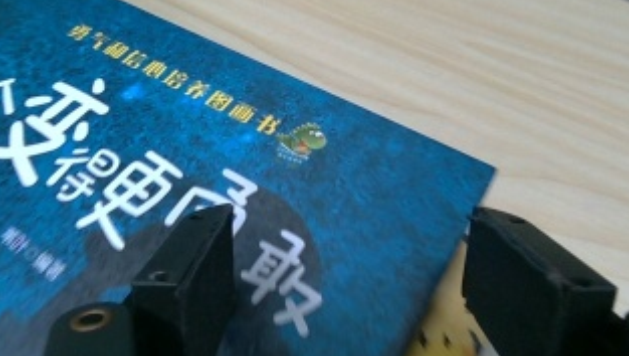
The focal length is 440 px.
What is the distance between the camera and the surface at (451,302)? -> The depth is 9.6 cm.
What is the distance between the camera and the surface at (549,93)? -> The depth is 19.3 cm.
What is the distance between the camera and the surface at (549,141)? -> The depth is 17.9 cm.
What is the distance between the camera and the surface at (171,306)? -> The depth is 6.4 cm.
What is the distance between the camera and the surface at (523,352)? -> The depth is 7.4 cm.
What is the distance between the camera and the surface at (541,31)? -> The depth is 21.4 cm.
